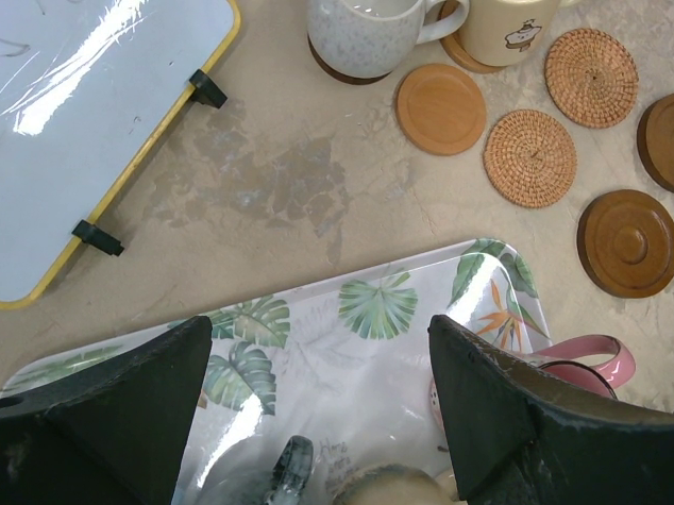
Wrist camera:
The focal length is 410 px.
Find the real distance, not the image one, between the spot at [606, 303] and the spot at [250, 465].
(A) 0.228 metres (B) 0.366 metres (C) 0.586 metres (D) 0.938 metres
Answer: (B) 0.366 metres
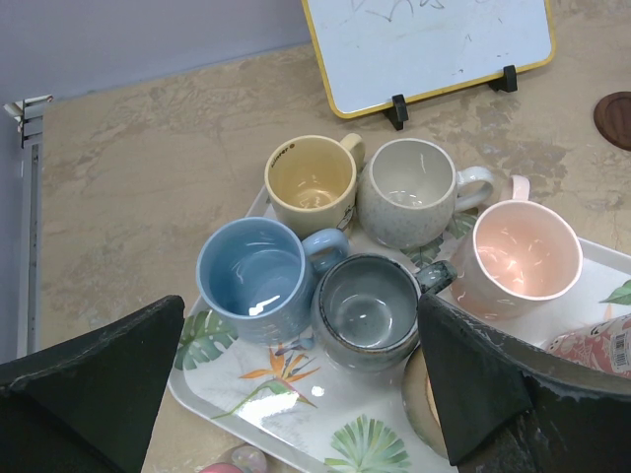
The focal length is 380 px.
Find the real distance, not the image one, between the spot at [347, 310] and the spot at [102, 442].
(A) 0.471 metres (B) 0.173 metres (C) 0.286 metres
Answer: (C) 0.286 metres
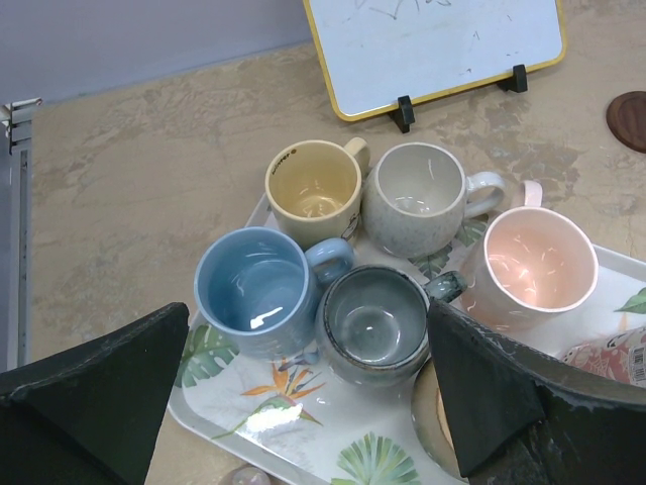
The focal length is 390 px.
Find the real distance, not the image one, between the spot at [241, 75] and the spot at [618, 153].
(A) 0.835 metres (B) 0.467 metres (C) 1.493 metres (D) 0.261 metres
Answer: (B) 0.467 metres
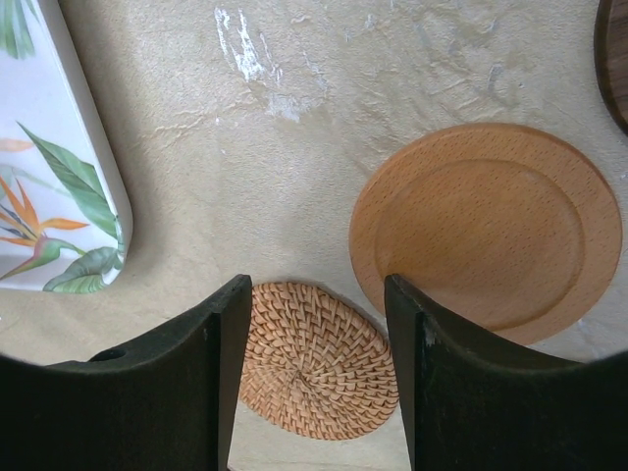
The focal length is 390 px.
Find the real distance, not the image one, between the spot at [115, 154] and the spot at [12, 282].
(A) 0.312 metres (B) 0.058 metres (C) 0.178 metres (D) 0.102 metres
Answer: (D) 0.102 metres
